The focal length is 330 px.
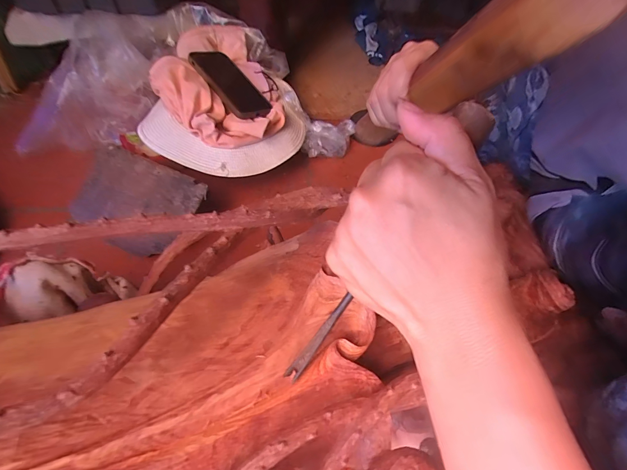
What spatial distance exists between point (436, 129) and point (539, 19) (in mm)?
76

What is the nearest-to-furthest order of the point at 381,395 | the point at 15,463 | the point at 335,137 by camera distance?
1. the point at 15,463
2. the point at 381,395
3. the point at 335,137

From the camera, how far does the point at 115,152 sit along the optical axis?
20.20 inches

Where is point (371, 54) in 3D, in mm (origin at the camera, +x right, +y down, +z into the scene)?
(163, -507, 913)

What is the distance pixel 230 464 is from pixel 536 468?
0.468 feet

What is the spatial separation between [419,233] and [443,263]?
0.66 inches

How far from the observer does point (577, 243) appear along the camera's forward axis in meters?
0.240

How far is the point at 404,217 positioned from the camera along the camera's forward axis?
143mm

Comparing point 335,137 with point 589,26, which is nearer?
point 589,26

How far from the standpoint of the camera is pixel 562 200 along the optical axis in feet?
0.825

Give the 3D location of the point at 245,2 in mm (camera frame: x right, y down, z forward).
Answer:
(-209, -715, 1000)

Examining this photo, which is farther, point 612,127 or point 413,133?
point 612,127

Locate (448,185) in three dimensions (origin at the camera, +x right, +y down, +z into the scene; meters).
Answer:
(0.059, -0.022, 0.141)

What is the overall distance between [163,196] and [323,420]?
0.431m

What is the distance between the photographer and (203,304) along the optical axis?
0.691ft

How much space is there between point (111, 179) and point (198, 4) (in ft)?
1.332

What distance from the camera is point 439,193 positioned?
141mm

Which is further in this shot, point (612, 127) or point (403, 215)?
point (612, 127)

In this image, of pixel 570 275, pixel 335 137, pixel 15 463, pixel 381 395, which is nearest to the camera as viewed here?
pixel 15 463

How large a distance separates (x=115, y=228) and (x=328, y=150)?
1.722ft

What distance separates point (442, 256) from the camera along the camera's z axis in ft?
0.464

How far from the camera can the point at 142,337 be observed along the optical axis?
0.152m

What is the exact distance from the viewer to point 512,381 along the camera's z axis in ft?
0.412
